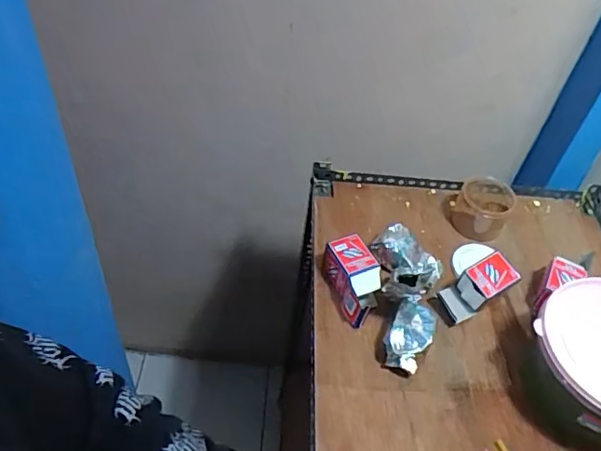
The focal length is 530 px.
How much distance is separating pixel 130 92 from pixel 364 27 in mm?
513

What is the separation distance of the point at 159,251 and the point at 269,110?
0.541 metres

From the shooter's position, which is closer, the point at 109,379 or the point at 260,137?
the point at 109,379

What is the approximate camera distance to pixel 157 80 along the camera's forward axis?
1.089 meters

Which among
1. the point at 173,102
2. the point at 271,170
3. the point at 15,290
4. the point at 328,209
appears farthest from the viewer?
the point at 271,170

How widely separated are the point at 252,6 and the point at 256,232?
61.7 cm

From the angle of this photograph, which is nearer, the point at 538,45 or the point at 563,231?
the point at 563,231

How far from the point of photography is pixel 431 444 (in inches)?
25.13

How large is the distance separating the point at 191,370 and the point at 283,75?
3.403 ft

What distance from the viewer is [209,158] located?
49.34 inches

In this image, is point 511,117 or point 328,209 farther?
point 511,117

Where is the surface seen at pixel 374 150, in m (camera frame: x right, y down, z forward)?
(0.175, -0.178, 1.258)

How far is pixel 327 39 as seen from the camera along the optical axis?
0.976 m

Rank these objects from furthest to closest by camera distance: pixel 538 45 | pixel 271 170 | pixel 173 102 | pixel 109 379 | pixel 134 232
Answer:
1. pixel 134 232
2. pixel 271 170
3. pixel 173 102
4. pixel 538 45
5. pixel 109 379

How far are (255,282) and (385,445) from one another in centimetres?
88.9

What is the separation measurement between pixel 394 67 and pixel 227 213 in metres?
0.556

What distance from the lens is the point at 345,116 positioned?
117.7 cm

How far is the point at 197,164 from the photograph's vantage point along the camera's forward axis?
1.269 meters

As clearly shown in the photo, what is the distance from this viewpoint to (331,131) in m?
1.210

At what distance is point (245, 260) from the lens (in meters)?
1.441

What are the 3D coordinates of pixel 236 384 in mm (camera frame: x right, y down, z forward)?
(-201, 499, 1669)

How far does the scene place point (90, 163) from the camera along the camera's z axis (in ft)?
4.152

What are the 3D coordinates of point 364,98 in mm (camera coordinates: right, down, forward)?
(136, -271, 1132)
